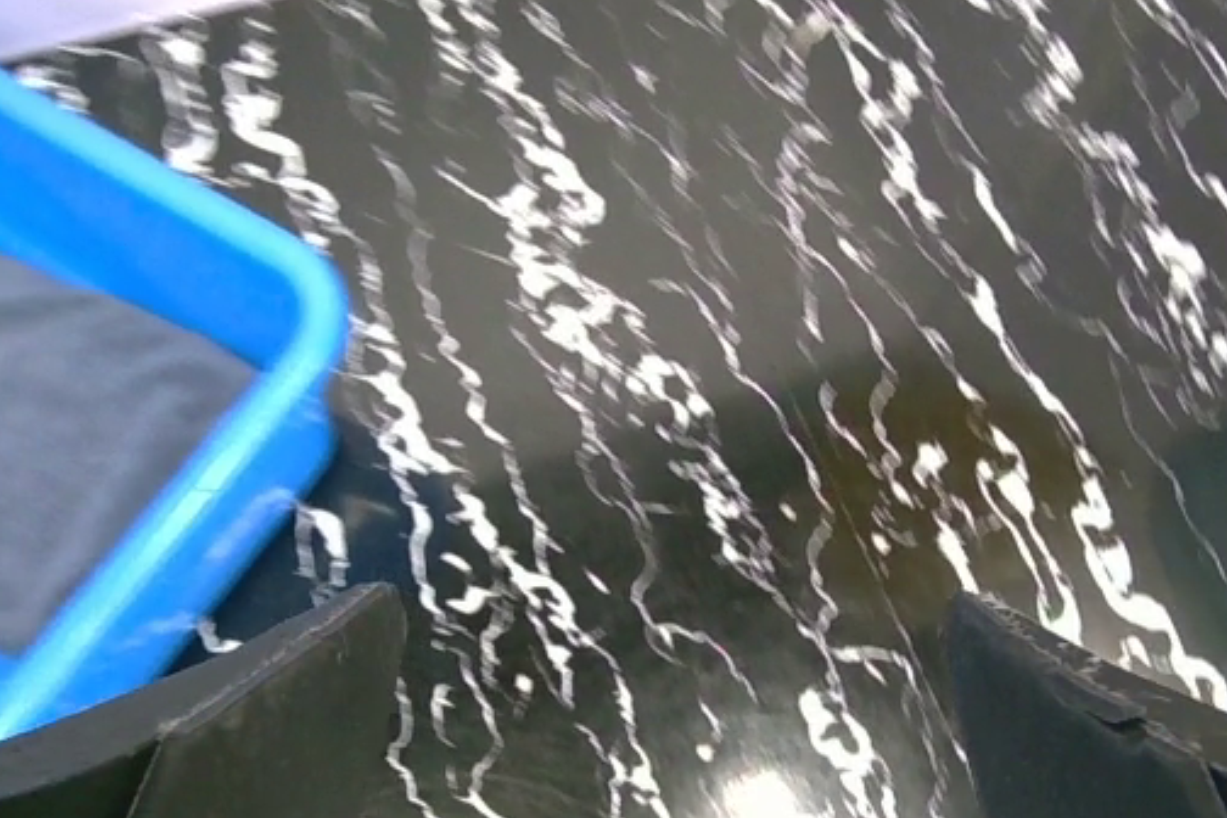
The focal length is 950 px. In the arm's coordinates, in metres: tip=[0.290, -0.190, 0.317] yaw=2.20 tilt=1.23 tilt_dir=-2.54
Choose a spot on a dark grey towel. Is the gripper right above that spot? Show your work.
Dark grey towel: pixel (54, 402)
Going straight down, the gripper lands at: (623, 776)
Gap right in the image ≈ -0.280 m
Gap up in the image ≈ 0.166 m
Image right, in the arm's axes = (cos(yaw), sin(yaw)) = (cos(2.20), sin(2.20)) = (-0.589, 0.808)
Image up, in the arm's axes = (-sin(yaw), cos(yaw)) = (-0.808, -0.589)
Move = gap right × image right + gap up × image up = -0.280 × (-0.589, 0.808) + 0.166 × (-0.808, -0.589) = (0.031, -0.324) m
Goal = tip + move = (0.290, -0.190) + (0.031, -0.324) = (0.321, -0.514) m
Distance to move = √(0.031² + (-0.324)²) = 0.325 m
Lined up (within 0.02 m)? 0.325 ≥ 0.02, so no
